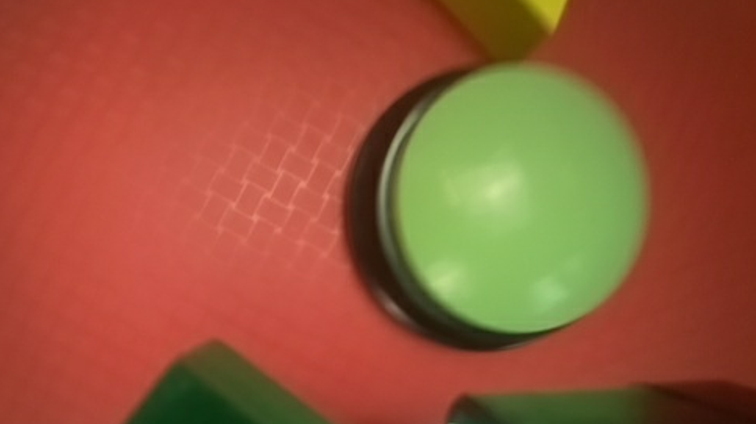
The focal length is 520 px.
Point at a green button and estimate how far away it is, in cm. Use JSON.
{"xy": [517, 196], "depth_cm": 12.6}
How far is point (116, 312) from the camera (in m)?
0.16
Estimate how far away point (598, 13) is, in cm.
16.3
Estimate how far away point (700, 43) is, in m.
0.17
